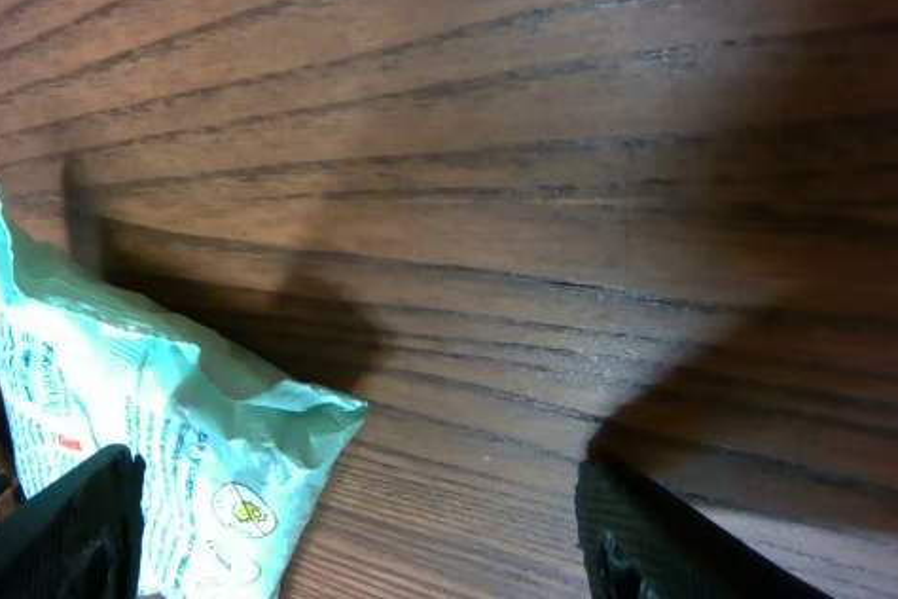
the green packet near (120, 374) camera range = 10.8 cm.
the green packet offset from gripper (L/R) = Left by 4.5 cm.
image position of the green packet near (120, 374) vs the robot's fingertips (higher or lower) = Higher.
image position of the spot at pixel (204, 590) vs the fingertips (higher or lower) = Lower.
